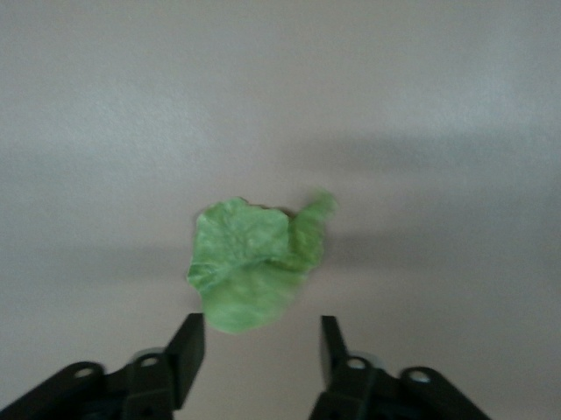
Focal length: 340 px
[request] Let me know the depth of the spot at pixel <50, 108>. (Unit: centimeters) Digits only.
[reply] 27.3
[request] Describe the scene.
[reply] A piece of green lettuce lies on a plain, pale grey surface with soft shadows across it. Two black gripper fingers reach in from the bottom edge of the view. Nothing else is on the surface.
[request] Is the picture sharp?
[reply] No, it is somewhat soft and blurry, with dim lighting.
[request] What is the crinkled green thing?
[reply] A lettuce leaf
